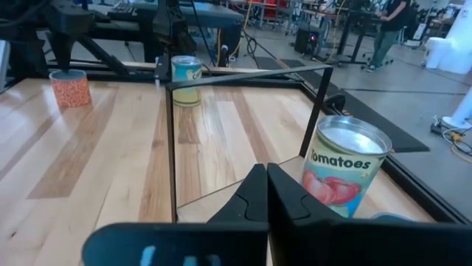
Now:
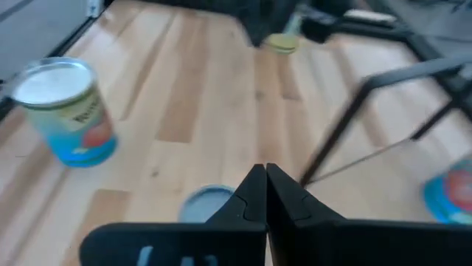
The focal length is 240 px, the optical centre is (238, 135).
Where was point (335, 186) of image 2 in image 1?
[199, 207]
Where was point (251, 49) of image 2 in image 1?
[157, 108]
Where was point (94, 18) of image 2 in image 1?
out of view
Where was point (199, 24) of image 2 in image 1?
[108, 92]
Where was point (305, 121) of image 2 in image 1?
[199, 160]
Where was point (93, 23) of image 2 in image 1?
out of view
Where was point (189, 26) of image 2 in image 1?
[97, 95]
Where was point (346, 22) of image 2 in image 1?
[248, 78]
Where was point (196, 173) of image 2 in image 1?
[65, 225]
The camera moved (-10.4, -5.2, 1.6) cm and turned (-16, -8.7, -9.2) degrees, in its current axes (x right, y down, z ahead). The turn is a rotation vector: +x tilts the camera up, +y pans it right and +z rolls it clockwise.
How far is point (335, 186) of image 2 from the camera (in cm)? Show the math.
Match in image 1: (199, 207)
Lens distortion: small
With the camera's turn undone = (199, 207) rotated by (16, 8.7, 9.2) degrees = (232, 134)
Disparity in x = 232 - 335 = -103 px
Pixels from centre = 232 - 238 = -6 px
Depth = (focal length · move right - pixels from centre · move ahead) / disparity = (240 · (-10.4) - (-6) · 1.6) / (-103) = (-2496 - (-9.6)) / (-103) = -2486.4 / (-103) = 24.1 cm
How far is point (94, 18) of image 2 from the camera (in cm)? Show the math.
Match in image 1: out of view, so can't triangulate
Estimated depth ≈ 48.4 cm
